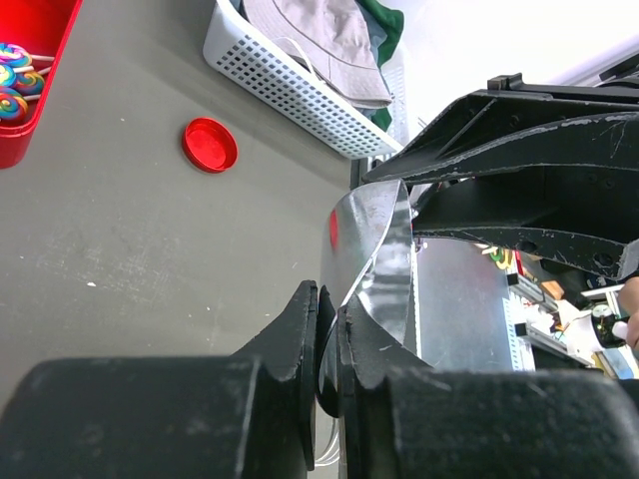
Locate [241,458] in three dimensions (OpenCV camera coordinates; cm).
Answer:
(-0.7, 1.7, 3.0)

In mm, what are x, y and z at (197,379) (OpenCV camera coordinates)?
(-11, 12, 33)

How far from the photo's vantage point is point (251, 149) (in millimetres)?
496

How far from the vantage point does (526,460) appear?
29 millimetres

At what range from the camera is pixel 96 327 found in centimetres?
31.4

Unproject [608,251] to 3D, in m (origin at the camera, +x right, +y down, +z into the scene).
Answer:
(0.128, 0.005, 0.174)

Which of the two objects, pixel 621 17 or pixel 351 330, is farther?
pixel 621 17

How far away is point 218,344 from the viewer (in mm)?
383

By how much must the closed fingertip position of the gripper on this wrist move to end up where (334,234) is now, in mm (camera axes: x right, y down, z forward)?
(3, -22, 11)

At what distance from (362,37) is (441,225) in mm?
477

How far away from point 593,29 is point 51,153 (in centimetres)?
85.2

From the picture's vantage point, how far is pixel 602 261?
0.18 meters

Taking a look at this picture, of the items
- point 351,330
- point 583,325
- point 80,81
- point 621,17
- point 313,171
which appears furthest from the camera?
point 583,325

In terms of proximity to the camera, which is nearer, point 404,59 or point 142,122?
point 142,122

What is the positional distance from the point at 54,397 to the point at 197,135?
0.45 m

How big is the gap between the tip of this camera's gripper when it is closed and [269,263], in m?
0.32

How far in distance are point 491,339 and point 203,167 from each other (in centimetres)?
67.4

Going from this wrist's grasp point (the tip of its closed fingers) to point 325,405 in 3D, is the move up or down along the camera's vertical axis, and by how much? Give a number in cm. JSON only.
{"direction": "down", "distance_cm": 2.5}

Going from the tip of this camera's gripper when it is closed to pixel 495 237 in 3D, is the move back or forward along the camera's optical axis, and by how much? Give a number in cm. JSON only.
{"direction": "forward", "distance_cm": 5.2}

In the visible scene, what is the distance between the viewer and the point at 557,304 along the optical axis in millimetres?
1100

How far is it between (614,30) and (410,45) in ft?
1.16

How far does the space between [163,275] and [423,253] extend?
0.48 metres

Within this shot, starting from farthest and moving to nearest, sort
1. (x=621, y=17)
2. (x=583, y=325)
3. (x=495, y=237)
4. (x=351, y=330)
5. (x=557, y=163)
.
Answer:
(x=583, y=325) → (x=621, y=17) → (x=495, y=237) → (x=557, y=163) → (x=351, y=330)

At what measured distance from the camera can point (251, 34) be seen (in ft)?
1.36

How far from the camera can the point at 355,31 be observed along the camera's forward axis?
1.881ft

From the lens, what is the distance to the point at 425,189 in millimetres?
226

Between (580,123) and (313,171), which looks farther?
(313,171)
